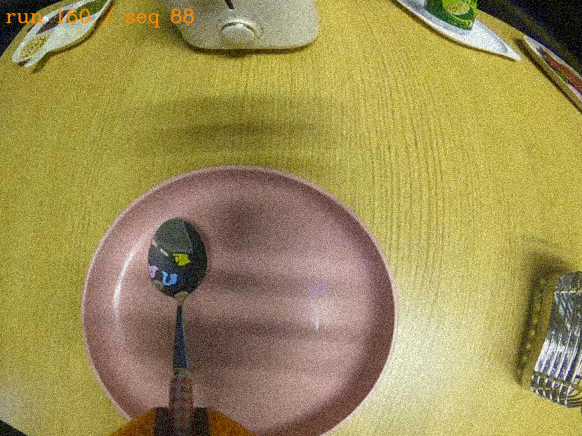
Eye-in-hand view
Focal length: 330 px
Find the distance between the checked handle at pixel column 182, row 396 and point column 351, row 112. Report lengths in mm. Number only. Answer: 257
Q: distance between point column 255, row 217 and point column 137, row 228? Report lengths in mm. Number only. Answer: 87
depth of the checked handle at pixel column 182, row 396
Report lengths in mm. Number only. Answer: 117
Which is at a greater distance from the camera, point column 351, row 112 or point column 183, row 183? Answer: point column 351, row 112
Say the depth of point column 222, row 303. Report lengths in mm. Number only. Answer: 216
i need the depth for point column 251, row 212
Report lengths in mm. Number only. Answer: 230
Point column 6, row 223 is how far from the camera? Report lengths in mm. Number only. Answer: 251
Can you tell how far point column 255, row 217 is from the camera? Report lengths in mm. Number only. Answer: 230
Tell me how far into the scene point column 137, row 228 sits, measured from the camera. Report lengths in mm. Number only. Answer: 220
